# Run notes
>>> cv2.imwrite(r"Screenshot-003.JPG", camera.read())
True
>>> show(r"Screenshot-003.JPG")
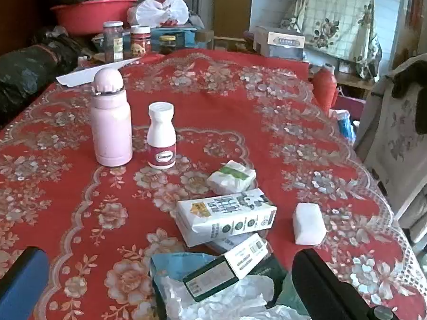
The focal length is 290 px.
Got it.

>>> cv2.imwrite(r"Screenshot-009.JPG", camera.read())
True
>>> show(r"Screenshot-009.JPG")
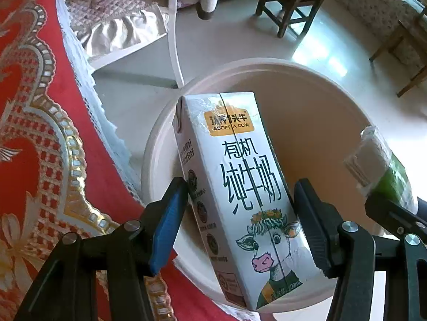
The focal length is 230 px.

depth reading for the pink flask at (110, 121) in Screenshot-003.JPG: 45 cm.
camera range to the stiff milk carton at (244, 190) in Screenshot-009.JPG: 10 cm.
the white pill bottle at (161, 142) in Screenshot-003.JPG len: 11 cm.
